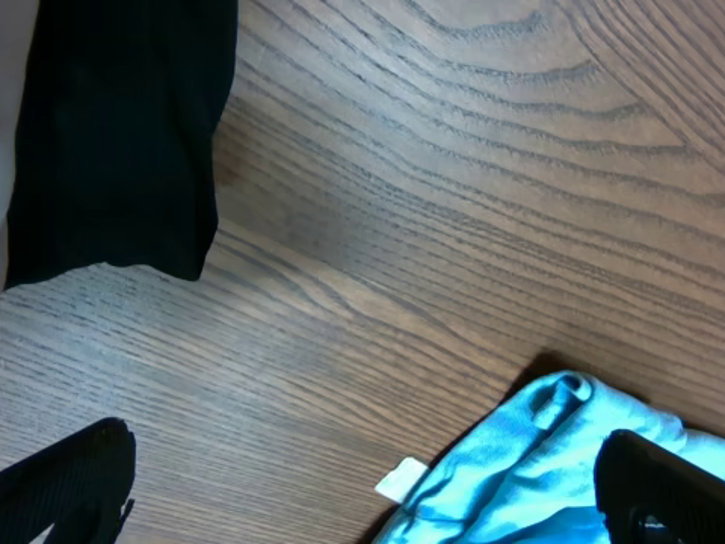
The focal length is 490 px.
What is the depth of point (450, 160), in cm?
19.3
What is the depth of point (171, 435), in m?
0.215
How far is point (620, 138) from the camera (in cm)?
20.5
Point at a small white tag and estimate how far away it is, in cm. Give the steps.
Location: (394, 485)
Edge pixels: (386, 496), (420, 462)
Size in pixels = sqrt((420 - 386)**2 + (496 - 462)**2) = 48 px
Actual size ~ 2.6 cm
Distance from the camera = focal length * actual size / size in pixels = 490 * 2.6 / 48 = 26.5 cm
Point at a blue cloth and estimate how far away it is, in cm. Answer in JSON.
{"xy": [506, 491], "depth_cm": 25.2}
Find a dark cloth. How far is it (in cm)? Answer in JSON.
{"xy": [130, 58], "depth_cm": 10.2}
